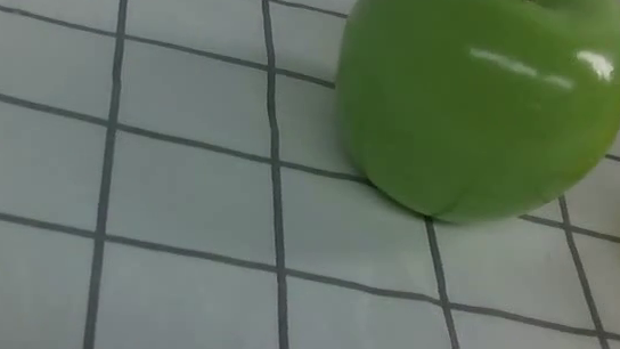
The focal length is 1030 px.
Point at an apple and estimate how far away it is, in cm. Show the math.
Location: (483, 81)
Edge pixels: (352, 11), (607, 148)
Apparent size = √((607 − 352)² + (148 − 11)²) = 289 px
Real size ≈ 7.6 cm
Distance from the camera = focal length × real size ÷ apparent size = 1030 × 7.6 ÷ 289 = 27.1 cm
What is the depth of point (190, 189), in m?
0.275
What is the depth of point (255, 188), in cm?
28.3
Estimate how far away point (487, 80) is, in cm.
25.4
